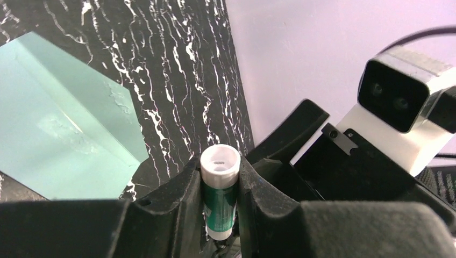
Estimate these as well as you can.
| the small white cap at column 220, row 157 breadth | 0.018 m |
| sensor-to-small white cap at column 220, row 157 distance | 0.118 m |
